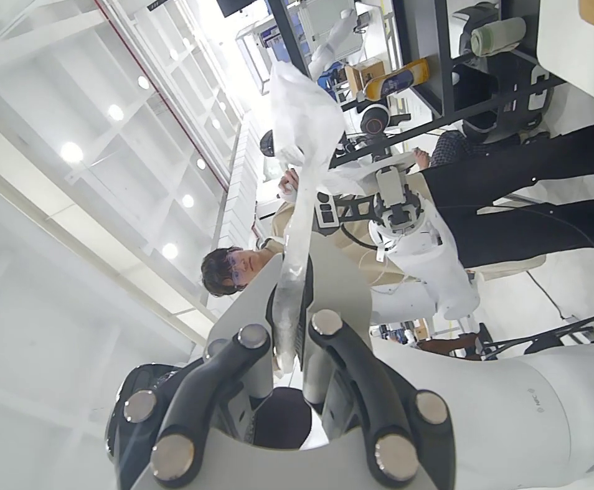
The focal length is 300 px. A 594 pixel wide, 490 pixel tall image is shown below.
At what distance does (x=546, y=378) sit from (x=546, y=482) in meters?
0.156

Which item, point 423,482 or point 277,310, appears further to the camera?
point 277,310

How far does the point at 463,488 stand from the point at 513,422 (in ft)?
0.415

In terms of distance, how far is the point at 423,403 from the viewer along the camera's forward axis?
0.069m

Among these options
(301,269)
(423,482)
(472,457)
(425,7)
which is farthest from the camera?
(425,7)

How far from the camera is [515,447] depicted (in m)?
0.433

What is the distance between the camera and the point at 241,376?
7.7cm

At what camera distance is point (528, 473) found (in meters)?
0.436

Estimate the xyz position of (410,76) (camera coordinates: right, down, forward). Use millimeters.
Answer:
(328, -486, 854)

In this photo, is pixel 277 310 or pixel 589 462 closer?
pixel 277 310

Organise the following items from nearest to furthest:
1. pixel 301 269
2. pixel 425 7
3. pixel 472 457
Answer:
pixel 301 269 → pixel 472 457 → pixel 425 7

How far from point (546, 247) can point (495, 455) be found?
2.573ft

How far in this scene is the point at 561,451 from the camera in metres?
0.438

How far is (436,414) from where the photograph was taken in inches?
2.63

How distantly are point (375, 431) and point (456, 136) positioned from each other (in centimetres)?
196.3

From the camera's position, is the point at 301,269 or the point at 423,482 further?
the point at 301,269

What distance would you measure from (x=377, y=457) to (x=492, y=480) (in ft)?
1.802

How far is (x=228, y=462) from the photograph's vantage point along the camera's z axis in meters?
0.058

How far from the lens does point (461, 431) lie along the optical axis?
42.6cm

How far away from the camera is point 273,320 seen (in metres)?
0.101

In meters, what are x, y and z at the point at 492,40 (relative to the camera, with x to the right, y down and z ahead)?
(0.555, -0.576, 0.802)

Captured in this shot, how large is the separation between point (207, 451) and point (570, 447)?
2.113ft

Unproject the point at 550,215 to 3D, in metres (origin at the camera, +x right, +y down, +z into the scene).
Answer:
(0.800, -0.085, 0.916)
